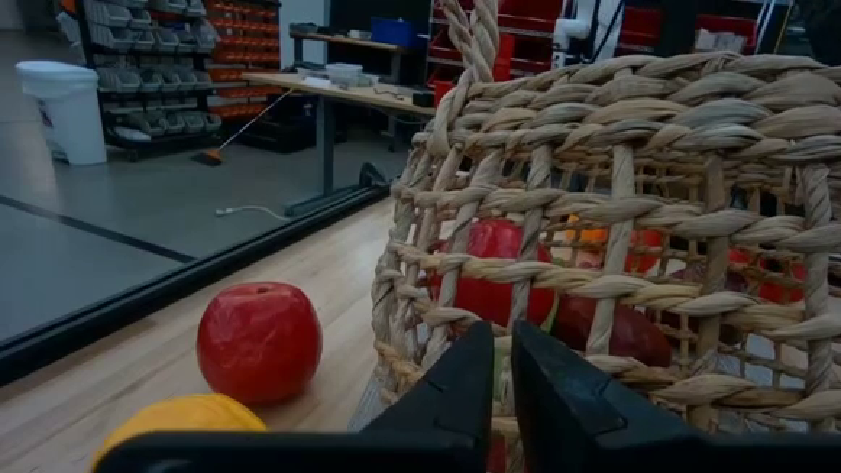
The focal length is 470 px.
The distance from the fingertips to the red apple near [259, 340] is 23.6 cm.
